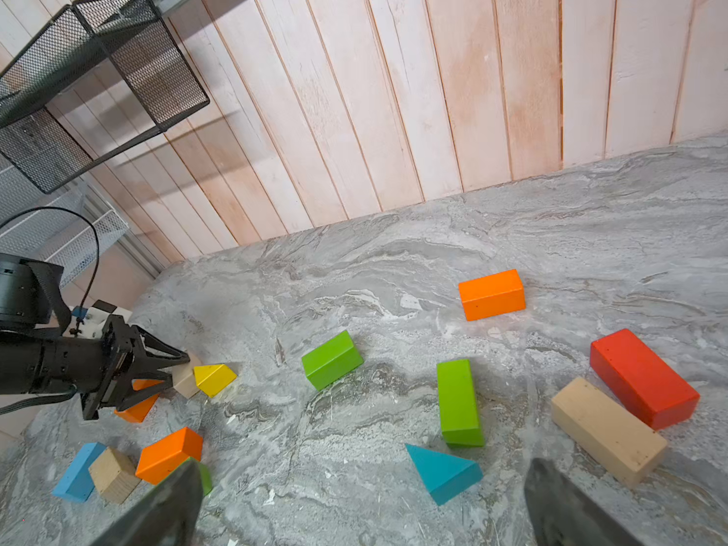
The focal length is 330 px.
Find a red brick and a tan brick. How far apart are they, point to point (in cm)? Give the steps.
Red brick: pixel (643, 378), depth ≈ 22.7 cm
Tan brick: pixel (607, 433), depth ≈ 21.5 cm
Gap across the image ≈ 4.5 cm
Depth gap = 22.7 - 21.5 = 1.2 cm
Distance = sqrt(gap across the image^2 + depth gap^2) = sqrt(4.5^2 + 1.2^2) = 4.7 cm
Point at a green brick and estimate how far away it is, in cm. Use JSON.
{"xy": [459, 401], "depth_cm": 27.0}
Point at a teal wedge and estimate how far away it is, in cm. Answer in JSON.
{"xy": [444, 472], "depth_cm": 23.9}
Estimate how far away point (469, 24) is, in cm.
39.8
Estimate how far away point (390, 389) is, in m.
0.342
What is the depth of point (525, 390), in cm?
28.5
